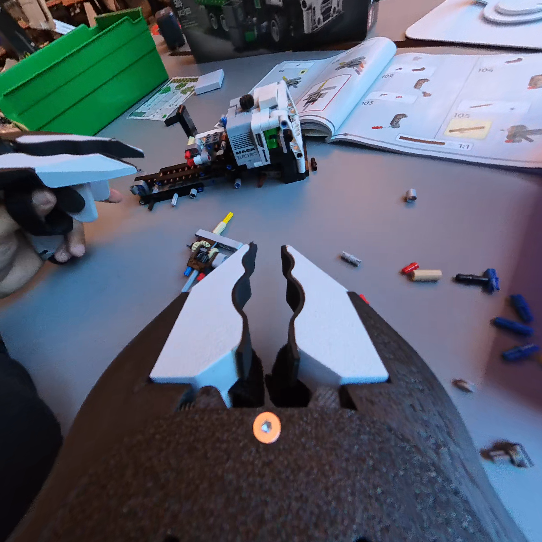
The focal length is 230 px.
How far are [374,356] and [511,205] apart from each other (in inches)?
7.62

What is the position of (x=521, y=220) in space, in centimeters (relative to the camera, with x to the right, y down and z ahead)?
(17.9, -3.6, 16.2)

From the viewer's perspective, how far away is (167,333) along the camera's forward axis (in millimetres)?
76

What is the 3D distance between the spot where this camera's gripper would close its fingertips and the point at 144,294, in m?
0.141

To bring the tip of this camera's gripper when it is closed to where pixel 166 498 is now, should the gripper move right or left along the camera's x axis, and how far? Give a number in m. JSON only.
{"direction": "left", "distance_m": 0.018}

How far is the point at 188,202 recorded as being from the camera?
0.269 meters

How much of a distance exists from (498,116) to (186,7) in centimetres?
53.8

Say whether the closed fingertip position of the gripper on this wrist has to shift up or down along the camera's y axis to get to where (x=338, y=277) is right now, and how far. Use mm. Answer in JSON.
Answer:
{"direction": "down", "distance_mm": 20}

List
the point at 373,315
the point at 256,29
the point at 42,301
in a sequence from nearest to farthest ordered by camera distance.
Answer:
the point at 373,315
the point at 42,301
the point at 256,29

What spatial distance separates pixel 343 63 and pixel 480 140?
19.9cm

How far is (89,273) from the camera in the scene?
251mm

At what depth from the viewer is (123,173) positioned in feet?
0.634

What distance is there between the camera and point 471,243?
163 mm

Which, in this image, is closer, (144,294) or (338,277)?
(338,277)

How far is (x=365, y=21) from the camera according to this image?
33.7cm

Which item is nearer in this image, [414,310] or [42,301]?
[414,310]

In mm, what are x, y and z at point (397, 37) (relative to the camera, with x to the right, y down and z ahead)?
(186, -342, 333)

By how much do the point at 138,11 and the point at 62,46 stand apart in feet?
0.707

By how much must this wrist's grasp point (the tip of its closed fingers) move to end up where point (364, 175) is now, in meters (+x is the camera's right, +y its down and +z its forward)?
(0.092, -0.078, 0.069)

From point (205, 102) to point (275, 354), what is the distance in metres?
0.431

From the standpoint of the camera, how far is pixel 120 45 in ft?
1.335

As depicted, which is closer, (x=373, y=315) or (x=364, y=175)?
(x=373, y=315)

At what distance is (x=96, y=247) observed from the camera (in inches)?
10.63

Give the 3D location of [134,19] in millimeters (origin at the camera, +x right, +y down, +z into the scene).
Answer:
(-260, -478, 432)

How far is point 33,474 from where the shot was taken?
5.98 inches

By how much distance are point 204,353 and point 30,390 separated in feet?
0.753

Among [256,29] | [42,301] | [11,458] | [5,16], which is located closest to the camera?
[11,458]
